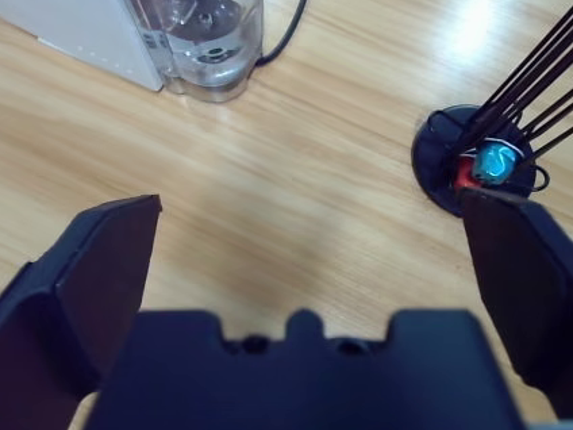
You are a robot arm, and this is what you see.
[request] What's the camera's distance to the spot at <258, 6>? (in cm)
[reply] Approximately 30.8 cm.
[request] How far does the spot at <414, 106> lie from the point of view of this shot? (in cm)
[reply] I'd estimate 37.4 cm.
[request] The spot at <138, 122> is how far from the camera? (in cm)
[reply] 35.8 cm or so.
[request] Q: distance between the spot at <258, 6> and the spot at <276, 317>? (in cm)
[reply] My estimate is 24.1 cm.
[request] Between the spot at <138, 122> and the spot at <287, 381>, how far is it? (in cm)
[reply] 35.1 cm
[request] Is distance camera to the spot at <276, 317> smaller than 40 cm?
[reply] Yes
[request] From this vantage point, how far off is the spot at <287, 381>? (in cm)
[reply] Estimated at 4.9 cm.
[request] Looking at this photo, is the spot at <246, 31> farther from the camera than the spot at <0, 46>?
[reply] No
